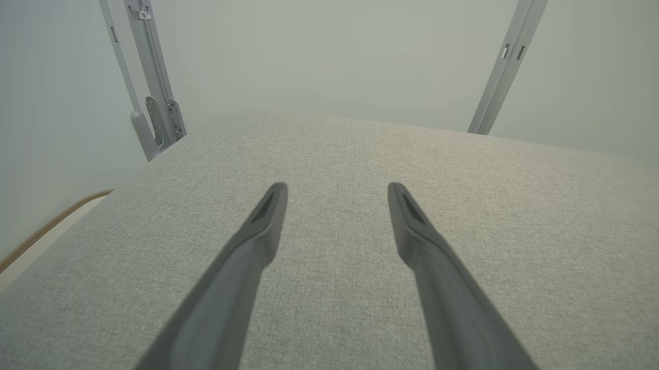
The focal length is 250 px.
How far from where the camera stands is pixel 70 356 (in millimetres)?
148

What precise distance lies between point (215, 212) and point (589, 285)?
0.351 meters

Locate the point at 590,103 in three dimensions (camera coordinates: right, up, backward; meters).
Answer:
(0.756, 0.212, -0.695)

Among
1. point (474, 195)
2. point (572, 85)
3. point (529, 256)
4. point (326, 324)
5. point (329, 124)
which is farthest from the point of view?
point (572, 85)

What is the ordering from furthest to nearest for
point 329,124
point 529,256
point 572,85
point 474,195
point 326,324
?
point 572,85
point 329,124
point 474,195
point 529,256
point 326,324

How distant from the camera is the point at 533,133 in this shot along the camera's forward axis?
76.9 centimetres

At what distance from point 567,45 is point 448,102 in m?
0.320

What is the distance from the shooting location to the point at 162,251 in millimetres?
214

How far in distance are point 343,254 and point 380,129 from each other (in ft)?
0.918

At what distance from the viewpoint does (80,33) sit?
51.2cm

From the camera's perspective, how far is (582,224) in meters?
0.263

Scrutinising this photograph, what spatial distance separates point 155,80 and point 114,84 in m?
0.153

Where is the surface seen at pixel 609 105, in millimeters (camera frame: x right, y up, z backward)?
(814, 206, -689)

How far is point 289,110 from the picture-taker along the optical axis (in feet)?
2.656

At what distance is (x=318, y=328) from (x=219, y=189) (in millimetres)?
183

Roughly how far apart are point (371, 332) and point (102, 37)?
0.832 metres

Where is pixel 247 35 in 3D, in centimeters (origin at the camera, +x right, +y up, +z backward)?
(-23.4, 39.6, -69.4)

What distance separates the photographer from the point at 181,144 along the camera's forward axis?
38.5 centimetres

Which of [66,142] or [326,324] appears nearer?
[326,324]

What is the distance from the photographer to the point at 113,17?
59.7 cm

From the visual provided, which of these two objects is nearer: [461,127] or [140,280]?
[140,280]

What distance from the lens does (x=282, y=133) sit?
1.313 ft

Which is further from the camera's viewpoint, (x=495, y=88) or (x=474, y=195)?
(x=495, y=88)
